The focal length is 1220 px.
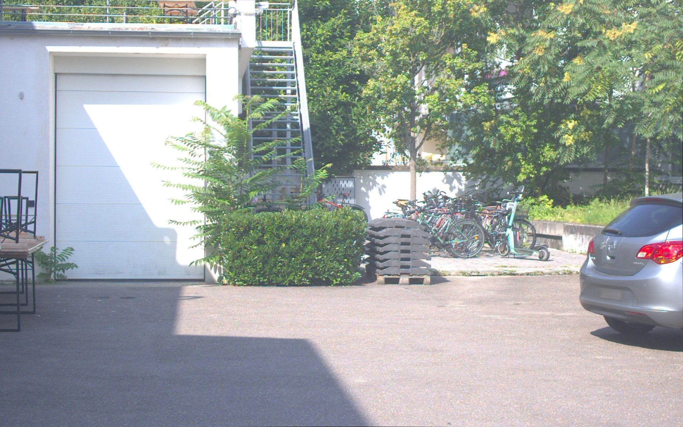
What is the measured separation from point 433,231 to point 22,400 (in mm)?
14696

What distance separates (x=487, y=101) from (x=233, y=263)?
1221cm

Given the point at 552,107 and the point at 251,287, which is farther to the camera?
the point at 552,107

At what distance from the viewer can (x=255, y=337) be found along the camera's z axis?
1169cm

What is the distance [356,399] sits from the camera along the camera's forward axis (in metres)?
8.48

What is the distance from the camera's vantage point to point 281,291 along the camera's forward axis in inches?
661

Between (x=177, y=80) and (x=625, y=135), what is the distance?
38.5 ft

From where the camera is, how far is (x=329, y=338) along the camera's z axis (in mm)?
11754

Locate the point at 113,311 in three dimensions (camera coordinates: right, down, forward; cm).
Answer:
(-257, 116, 1387)

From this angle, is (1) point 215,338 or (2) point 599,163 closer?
(1) point 215,338

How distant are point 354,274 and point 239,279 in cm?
239

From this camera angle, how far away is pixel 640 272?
11.1 meters

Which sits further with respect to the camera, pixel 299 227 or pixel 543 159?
pixel 543 159

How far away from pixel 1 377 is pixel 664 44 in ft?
62.6

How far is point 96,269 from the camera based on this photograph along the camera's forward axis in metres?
20.0

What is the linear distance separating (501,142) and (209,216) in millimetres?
9259

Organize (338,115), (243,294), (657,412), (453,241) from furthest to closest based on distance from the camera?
(338,115) > (453,241) > (243,294) > (657,412)

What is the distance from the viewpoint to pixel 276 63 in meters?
30.4

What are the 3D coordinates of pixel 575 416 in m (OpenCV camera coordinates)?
(1.55, 1.35, 8.00)

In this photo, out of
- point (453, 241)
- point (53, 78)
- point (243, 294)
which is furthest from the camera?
point (453, 241)

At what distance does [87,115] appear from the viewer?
19.9 metres

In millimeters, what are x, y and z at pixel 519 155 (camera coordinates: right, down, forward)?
(4090, -1208, 27588)

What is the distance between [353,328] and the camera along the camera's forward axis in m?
12.6
